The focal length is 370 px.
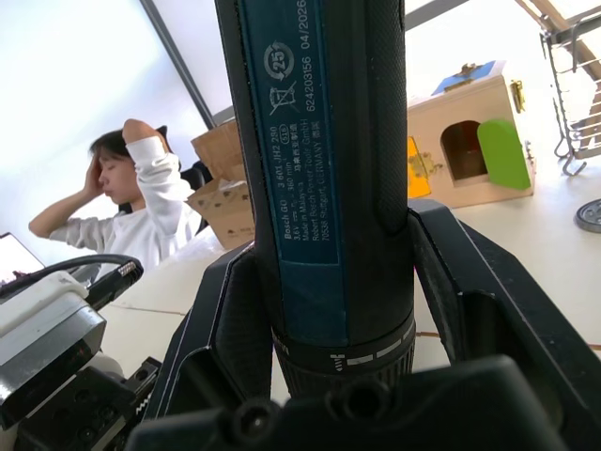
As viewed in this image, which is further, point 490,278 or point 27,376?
point 27,376

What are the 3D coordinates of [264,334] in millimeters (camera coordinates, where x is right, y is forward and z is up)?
(-9, 88, -27)

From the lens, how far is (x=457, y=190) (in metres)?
0.444

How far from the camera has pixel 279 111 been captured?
0.223ft

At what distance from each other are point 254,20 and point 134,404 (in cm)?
15.6

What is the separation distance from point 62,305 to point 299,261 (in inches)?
3.57

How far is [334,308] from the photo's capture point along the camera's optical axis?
0.267ft

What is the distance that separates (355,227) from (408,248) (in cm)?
1.6

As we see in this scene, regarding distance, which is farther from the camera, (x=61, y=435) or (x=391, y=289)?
(x=61, y=435)

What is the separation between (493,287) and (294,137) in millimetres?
44

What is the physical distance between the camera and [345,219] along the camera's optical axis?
0.074 metres

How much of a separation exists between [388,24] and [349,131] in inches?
0.78

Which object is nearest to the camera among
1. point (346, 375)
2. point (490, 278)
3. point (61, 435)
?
point (490, 278)

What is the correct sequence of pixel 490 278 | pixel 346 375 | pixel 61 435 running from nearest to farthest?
pixel 490 278
pixel 346 375
pixel 61 435

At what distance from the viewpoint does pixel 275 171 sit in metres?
0.072

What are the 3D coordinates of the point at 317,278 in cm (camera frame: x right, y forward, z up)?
(0.4, 7.9, -1.2)

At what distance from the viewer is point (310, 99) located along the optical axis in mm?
66

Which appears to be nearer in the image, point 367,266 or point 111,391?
point 367,266

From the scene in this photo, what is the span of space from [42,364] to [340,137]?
0.385 feet

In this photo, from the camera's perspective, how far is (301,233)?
76 millimetres

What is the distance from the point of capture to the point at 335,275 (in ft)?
0.257

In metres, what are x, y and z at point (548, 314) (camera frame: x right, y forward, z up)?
(0.042, 0.062, -0.016)

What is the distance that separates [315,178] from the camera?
0.232ft
